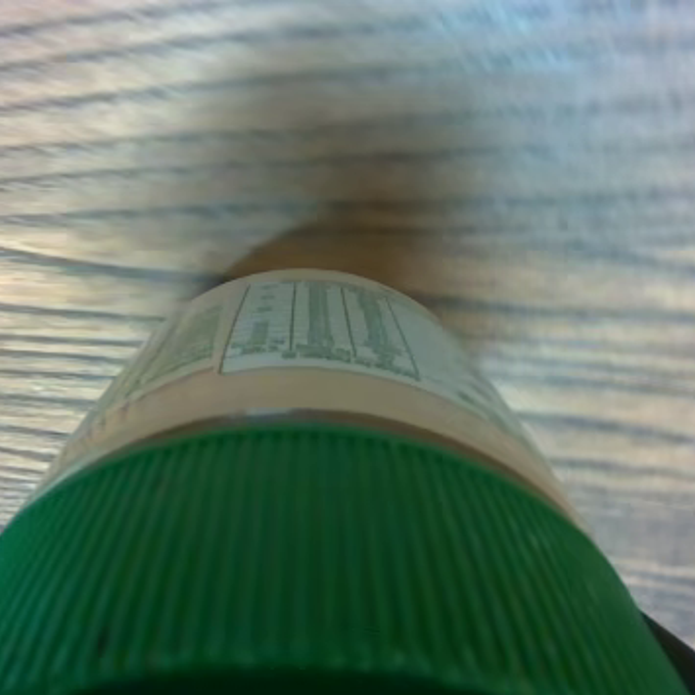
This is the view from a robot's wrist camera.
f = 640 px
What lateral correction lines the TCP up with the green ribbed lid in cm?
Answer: Left: 0.2 cm
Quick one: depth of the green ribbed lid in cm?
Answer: Approx. 4.6 cm
